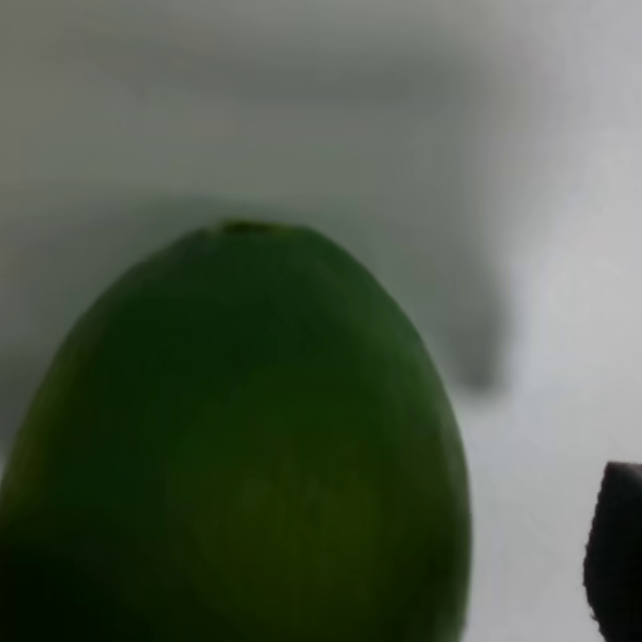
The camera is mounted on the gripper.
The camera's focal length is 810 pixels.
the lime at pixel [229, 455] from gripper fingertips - 2.8 cm
